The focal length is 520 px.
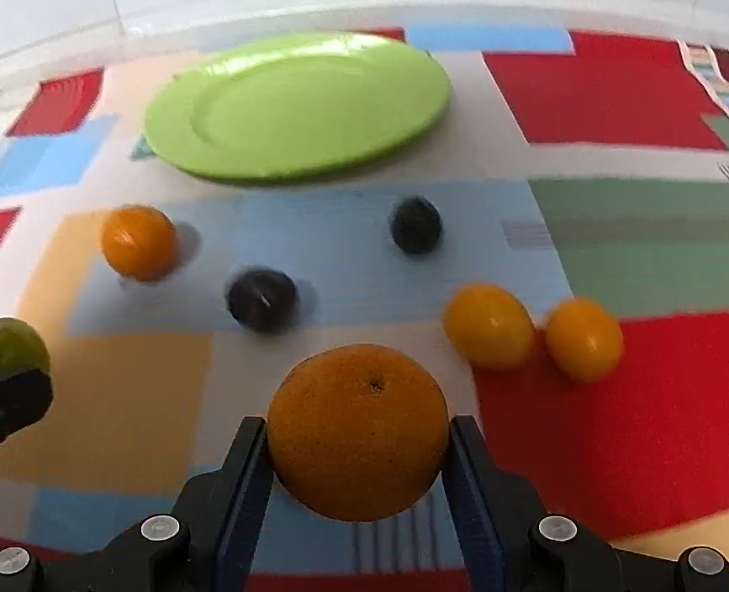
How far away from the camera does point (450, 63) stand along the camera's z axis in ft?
1.31

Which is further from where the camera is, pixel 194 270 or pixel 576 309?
pixel 194 270

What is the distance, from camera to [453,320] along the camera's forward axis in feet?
0.66

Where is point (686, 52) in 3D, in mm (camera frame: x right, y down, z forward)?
(321, -240, 401)

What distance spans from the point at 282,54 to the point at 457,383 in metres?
0.33

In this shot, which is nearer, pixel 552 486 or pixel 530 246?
pixel 552 486

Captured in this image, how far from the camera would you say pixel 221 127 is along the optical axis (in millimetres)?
342

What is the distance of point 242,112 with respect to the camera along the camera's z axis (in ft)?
1.17

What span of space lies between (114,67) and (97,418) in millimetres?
380

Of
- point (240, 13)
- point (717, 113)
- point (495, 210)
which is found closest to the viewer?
point (495, 210)

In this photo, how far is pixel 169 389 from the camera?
208 mm

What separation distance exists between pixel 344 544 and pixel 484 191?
0.20 m

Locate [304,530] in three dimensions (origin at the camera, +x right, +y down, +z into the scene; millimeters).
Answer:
(-21, 82, 167)

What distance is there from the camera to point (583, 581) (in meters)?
0.06

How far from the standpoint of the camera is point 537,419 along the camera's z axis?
0.625 ft

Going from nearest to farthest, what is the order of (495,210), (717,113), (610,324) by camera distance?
1. (610,324)
2. (495,210)
3. (717,113)

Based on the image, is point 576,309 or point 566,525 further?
point 576,309

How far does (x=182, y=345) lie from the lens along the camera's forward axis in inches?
8.82

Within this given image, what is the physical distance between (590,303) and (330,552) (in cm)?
13.6

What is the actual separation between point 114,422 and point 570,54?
446 millimetres

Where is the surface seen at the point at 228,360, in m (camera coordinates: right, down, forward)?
(-0.059, 0.028, 0.217)

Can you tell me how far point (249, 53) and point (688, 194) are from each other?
0.36 meters

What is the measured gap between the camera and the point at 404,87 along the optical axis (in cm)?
34.8
